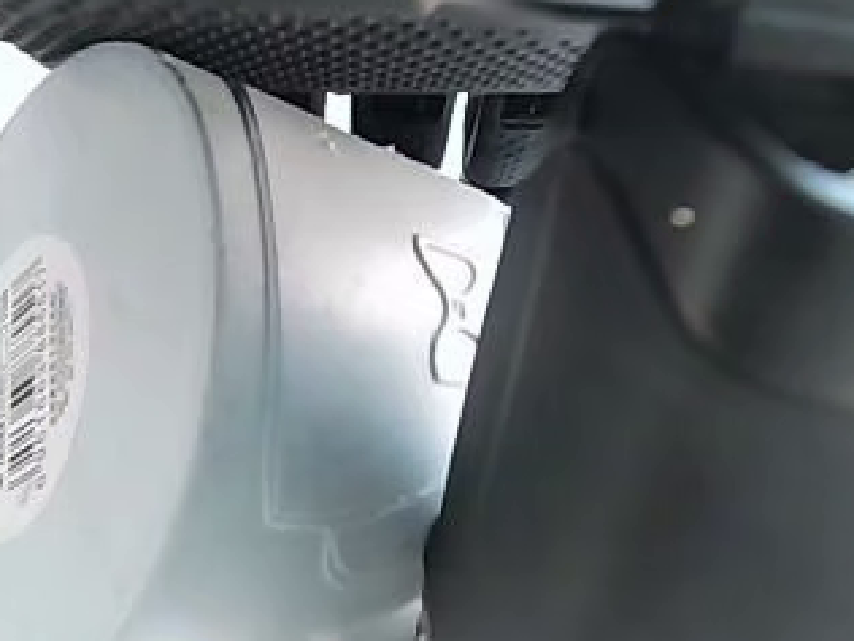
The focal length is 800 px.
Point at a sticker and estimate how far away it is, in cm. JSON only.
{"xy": [25, 347], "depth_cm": 8.1}
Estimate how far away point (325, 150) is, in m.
0.080
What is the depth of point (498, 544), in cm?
6.4
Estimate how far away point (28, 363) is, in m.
0.081
